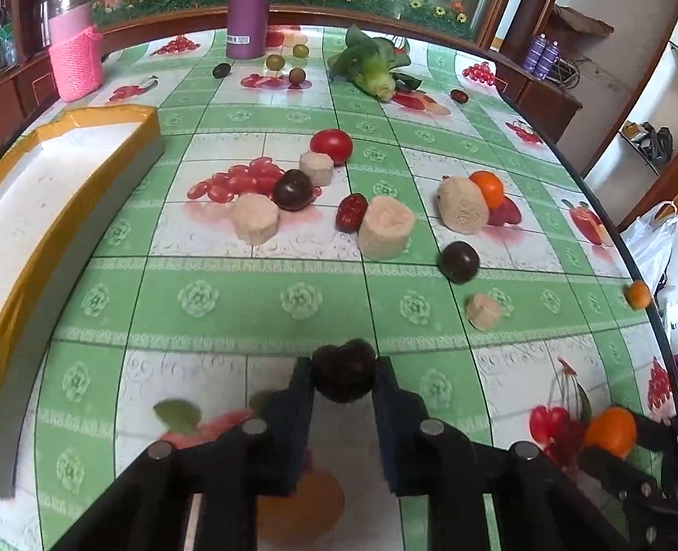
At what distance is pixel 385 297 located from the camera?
18.4 cm

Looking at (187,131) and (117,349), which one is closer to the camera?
(117,349)

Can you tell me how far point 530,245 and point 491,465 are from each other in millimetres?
232

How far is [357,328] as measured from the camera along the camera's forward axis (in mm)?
169

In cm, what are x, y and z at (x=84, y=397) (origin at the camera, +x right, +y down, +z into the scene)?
(-13.2, 6.1, 11.4)

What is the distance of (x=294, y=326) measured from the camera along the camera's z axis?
163 mm

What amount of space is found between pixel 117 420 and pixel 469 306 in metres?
0.207

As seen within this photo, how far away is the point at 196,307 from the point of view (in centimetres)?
15.8

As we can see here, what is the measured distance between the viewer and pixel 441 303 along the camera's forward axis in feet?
0.619

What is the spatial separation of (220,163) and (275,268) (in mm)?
111

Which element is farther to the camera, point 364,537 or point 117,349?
point 117,349

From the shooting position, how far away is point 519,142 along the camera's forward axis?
0.378 metres

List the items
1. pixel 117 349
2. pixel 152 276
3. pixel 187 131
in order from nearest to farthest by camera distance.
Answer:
pixel 117 349 → pixel 152 276 → pixel 187 131

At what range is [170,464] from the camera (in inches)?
2.38

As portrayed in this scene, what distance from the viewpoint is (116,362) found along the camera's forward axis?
0.130 meters

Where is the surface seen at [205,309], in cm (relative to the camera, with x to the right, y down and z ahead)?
(-7.2, 1.8, 15.8)

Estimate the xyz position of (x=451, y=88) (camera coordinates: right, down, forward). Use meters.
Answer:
(0.189, -0.319, 0.445)

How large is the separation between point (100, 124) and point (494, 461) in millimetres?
341

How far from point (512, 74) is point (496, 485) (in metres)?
1.526

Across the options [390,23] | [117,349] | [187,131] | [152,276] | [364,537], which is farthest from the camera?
[390,23]

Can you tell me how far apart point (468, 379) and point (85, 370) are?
0.212 metres

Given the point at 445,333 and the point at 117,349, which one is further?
the point at 445,333

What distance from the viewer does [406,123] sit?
0.319m
